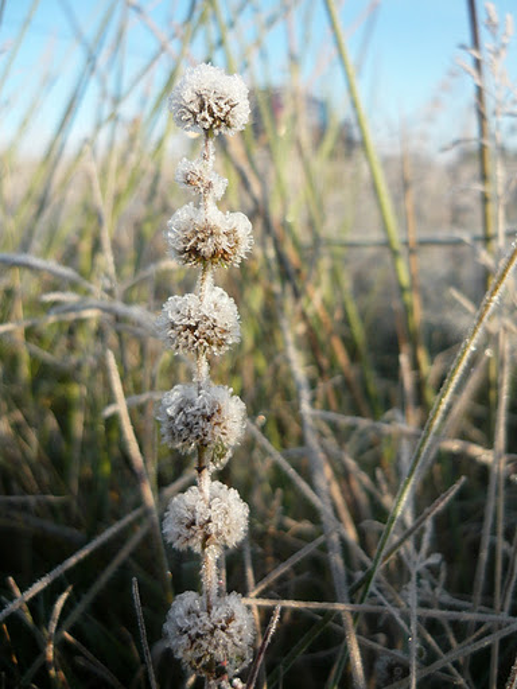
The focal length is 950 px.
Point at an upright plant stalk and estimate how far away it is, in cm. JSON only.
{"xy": [206, 404], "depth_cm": 20.4}
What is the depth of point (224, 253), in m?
0.206
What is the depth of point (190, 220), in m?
0.205
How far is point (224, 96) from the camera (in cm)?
19.9
